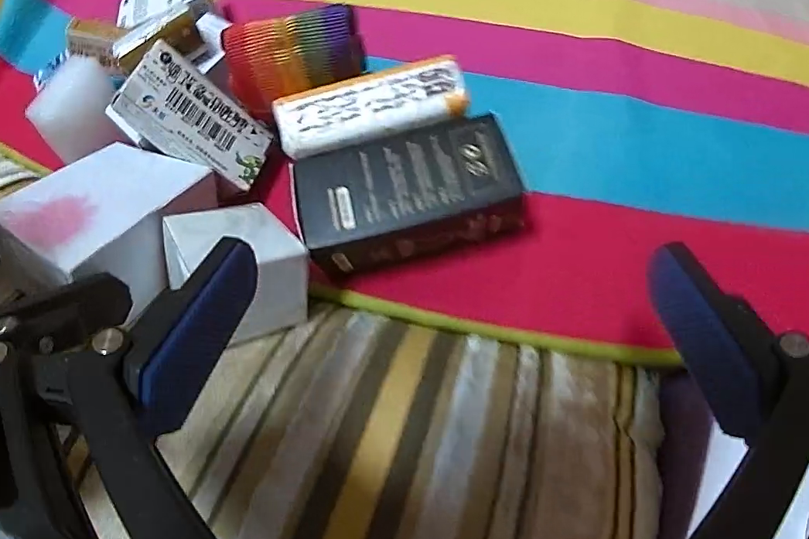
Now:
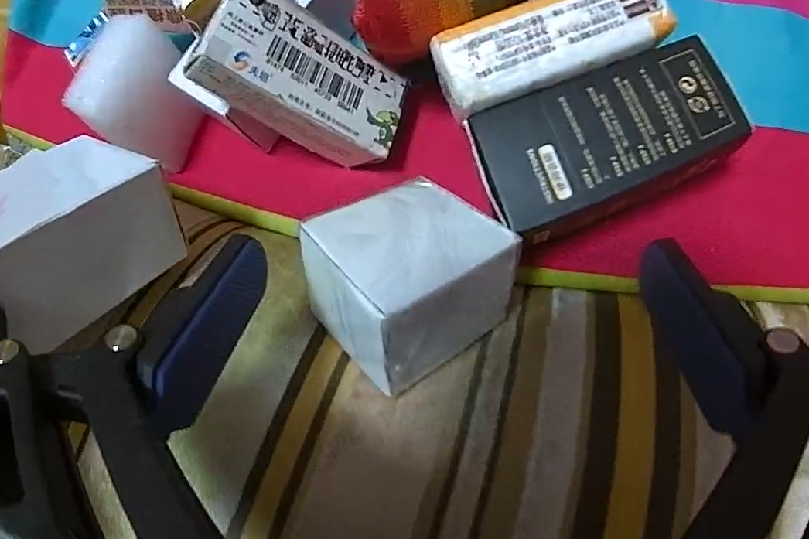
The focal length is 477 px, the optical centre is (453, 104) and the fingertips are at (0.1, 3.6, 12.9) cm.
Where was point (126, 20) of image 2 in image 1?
[80, 60]
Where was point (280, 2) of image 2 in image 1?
[182, 64]
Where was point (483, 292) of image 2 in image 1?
[278, 288]
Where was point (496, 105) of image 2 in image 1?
[316, 155]
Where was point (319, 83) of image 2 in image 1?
[202, 127]
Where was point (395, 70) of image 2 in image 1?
[264, 126]
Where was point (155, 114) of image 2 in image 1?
[89, 135]
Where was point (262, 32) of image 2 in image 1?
[165, 83]
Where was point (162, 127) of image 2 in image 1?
[95, 147]
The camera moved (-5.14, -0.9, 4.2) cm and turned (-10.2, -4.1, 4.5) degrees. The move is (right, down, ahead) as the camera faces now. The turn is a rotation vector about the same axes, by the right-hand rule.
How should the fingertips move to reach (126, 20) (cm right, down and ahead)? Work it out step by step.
Same point in image 1: (80, 60)
Lens distortion: too large to triangulate
Depth by eye ≈ 15.7 cm
Right of the camera ≈ -13.2 cm
Down from the camera ≈ -3.4 cm
From the fingertips = (right, down, depth) - fingertips = (-13.2, -3.4, 15.7) - (0.1, 3.6, 12.9) = (-13.3, -7.0, 2.8) cm
Between the fingers? no
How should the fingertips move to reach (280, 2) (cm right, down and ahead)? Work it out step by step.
Same point in image 1: (182, 64)
Lens distortion: too large to triangulate
Depth by eye ≈ 14.4 cm
Right of the camera ≈ -5.6 cm
Down from the camera ≈ -3.3 cm
From the fingertips = (right, down, depth) - fingertips = (-5.6, -3.3, 14.4) - (0.1, 3.6, 12.9) = (-5.7, -6.9, 1.5) cm
Between the fingers? no
